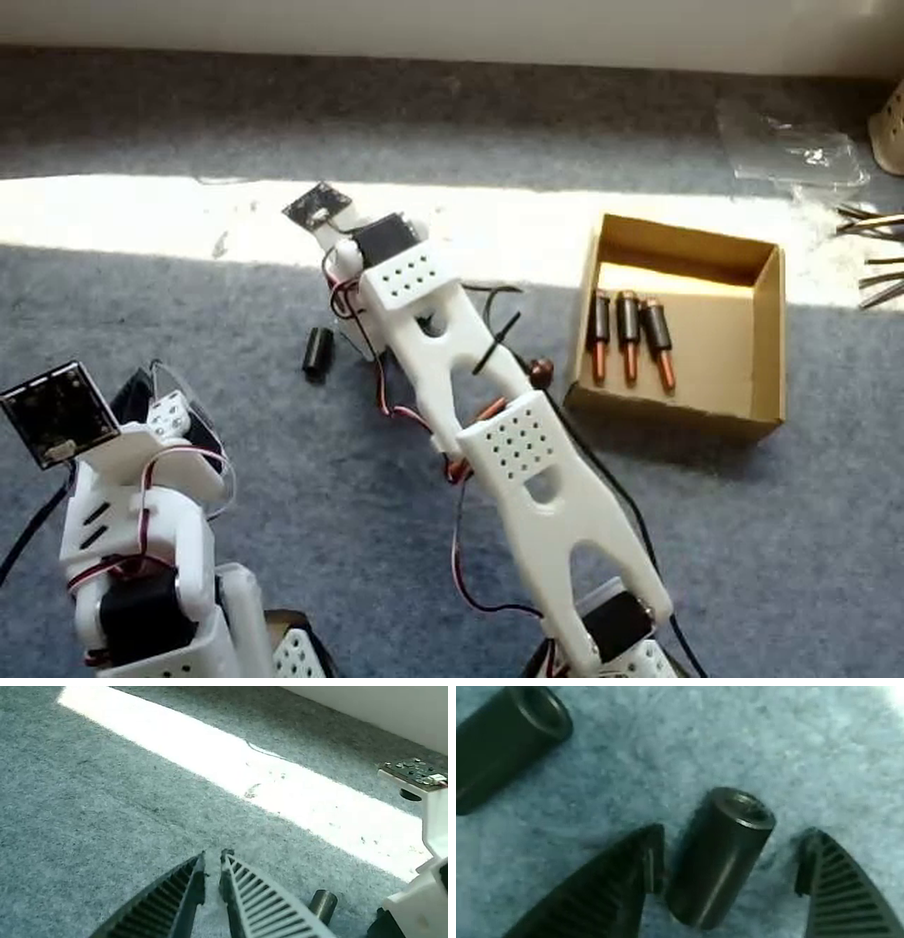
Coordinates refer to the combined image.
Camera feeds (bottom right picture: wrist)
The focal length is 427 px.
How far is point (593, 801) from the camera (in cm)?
11.5
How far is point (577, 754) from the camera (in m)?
0.110
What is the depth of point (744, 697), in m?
0.104
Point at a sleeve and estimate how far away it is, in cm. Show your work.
Position in the image: (721, 857)
Opposite edges: (680, 921), (749, 793)
Size in pixels = √((749 − 680)² + (921 − 793)²) = 145 px
Physical size ≈ 3.7 cm
Distance from the camera = focal length × physical size ÷ size in pixels = 427 × 3.7 ÷ 145 = 10.9 cm
